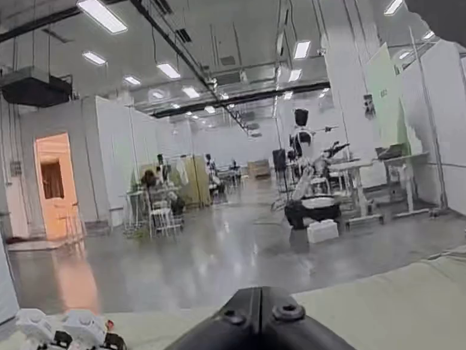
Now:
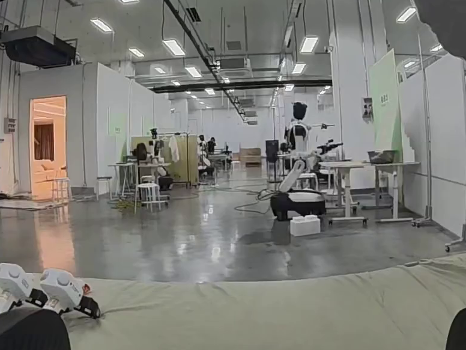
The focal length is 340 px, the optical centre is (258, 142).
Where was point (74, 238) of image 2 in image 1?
[93, 273]
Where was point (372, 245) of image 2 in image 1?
[391, 242]
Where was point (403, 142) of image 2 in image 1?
[408, 134]
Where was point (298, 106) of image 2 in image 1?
[299, 113]
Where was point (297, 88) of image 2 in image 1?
[296, 94]
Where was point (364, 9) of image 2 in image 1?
[352, 7]
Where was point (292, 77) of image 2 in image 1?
[290, 84]
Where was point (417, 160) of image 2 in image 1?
[425, 150]
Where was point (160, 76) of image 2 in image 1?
[158, 100]
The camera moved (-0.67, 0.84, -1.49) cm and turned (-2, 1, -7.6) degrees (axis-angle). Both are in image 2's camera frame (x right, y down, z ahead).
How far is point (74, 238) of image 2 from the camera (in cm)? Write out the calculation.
In image 1: (93, 273)
Lens distortion: too large to triangulate
Depth ≈ 361.0 cm
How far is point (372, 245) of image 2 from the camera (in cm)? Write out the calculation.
In image 1: (391, 242)
Lens distortion: too large to triangulate
Depth ≈ 308.8 cm
